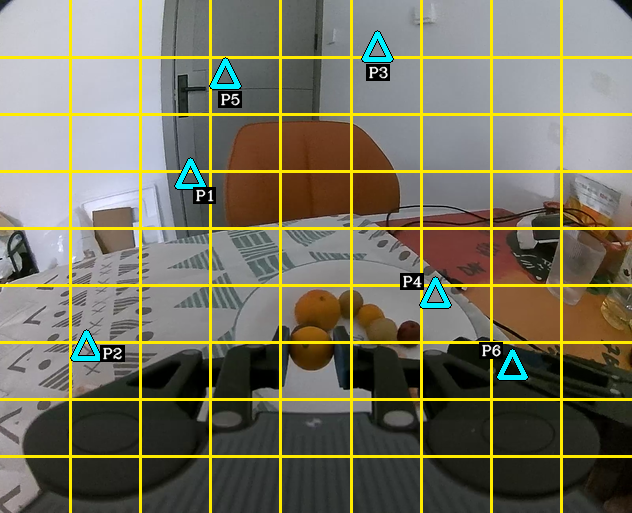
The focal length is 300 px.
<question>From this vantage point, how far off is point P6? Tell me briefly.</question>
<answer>11 cm or so.</answer>
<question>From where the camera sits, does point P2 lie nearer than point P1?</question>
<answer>Yep</answer>
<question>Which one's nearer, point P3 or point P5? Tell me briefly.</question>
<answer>I'd say point P3.</answer>
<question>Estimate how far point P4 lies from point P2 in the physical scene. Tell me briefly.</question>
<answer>Estimated: 37 cm.</answer>
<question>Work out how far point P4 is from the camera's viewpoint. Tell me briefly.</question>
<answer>Close to 29 cm.</answer>
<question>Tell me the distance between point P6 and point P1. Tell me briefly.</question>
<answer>They're about 166 cm apart.</answer>
